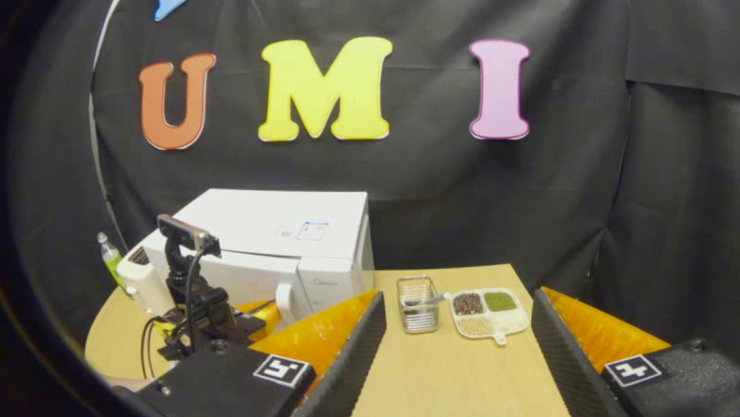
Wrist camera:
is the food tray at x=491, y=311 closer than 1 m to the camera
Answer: Yes.
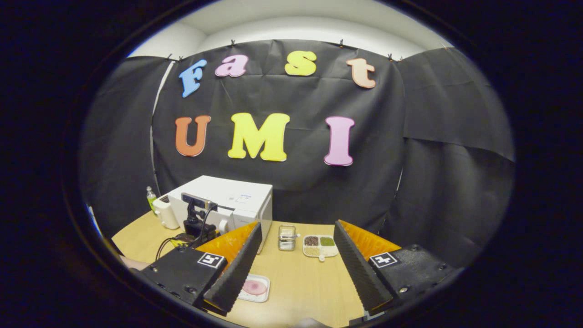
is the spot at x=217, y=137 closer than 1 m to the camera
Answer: Yes.
